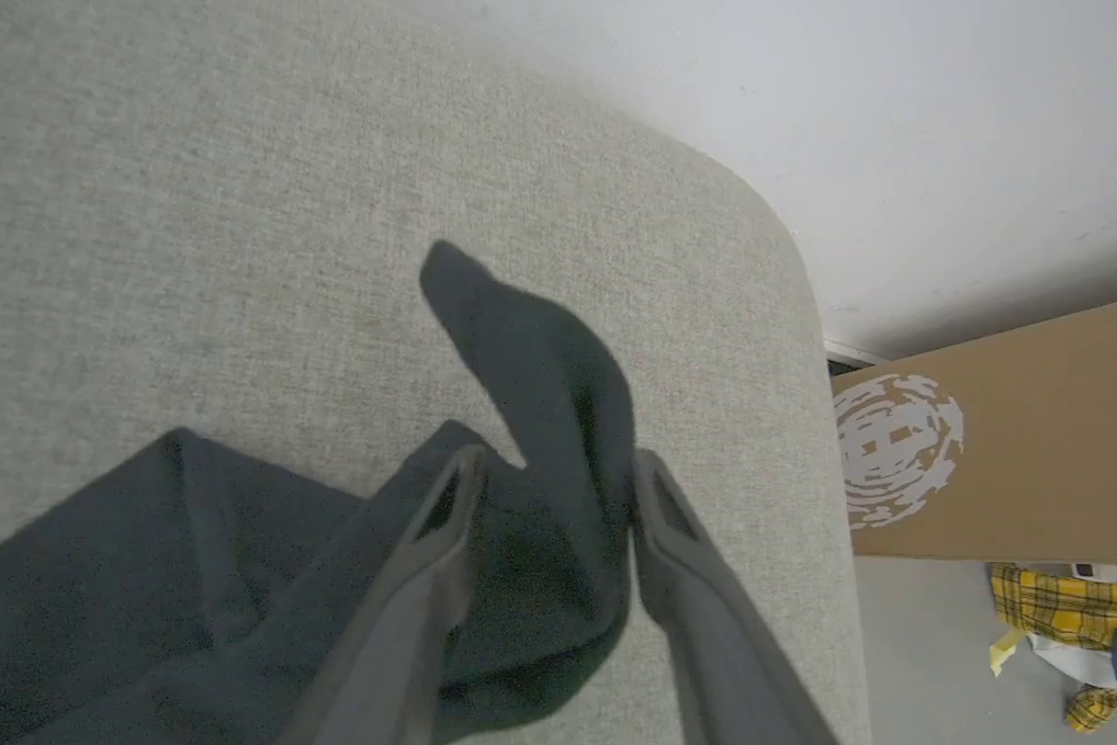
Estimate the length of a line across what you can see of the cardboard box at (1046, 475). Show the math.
Physical size ≈ 23.1 cm
Edge pixels: (1046, 322), (1046, 560)
Size in the image = 560 - 322 = 238 px
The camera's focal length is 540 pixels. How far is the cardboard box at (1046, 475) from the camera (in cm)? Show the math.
Depth = focal length * physical size / size in the image = 540 * 23.1 / 238 = 52.4 cm
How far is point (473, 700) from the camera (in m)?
0.140
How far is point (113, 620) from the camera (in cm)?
11.2
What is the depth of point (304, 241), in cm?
15.5
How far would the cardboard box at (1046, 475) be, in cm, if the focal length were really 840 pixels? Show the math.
Depth = focal length * physical size / size in the image = 840 * 23.1 / 238 = 81.5 cm
